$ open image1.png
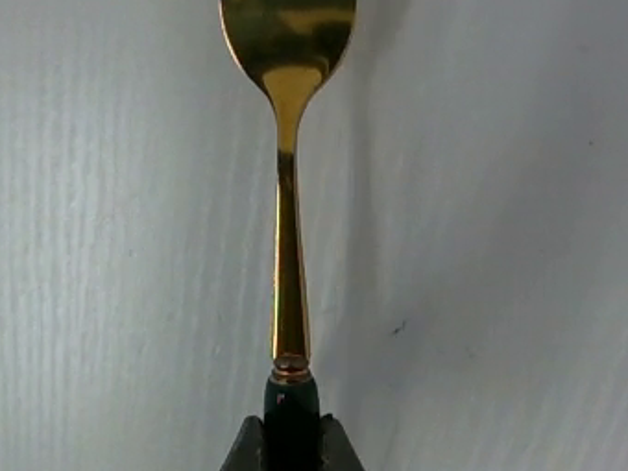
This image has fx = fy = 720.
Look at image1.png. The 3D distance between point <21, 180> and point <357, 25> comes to 8 centimeters.
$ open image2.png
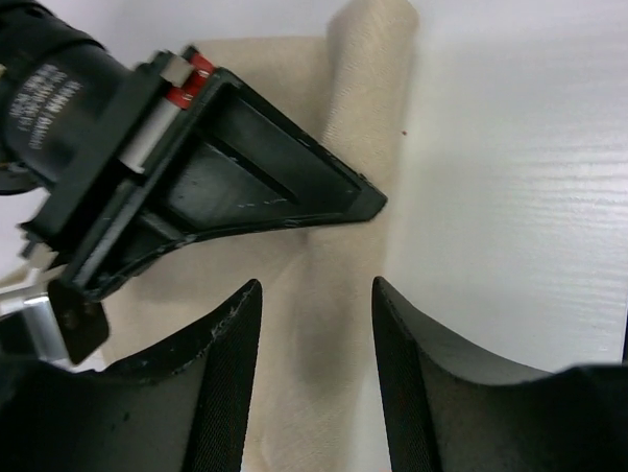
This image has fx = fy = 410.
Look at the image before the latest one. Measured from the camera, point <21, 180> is 16 centimeters away.
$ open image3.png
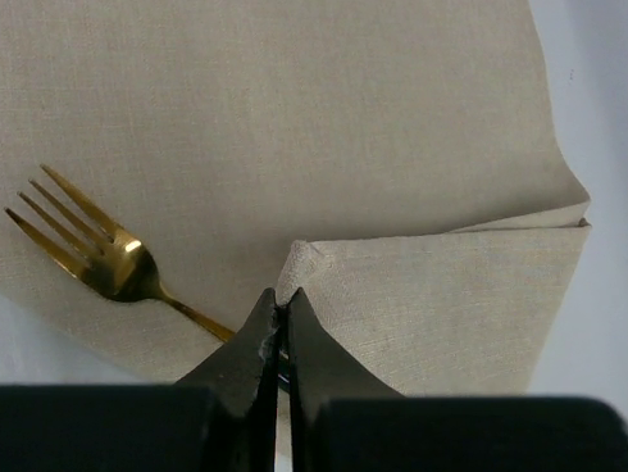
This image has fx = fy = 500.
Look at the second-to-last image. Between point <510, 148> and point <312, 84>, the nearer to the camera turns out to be point <510, 148>.
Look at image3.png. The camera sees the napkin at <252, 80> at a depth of 22 centimeters.
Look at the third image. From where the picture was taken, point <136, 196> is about 18 centimeters away.
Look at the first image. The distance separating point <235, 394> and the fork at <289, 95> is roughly 8 centimeters.
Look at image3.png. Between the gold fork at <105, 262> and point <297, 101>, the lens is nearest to the gold fork at <105, 262>.
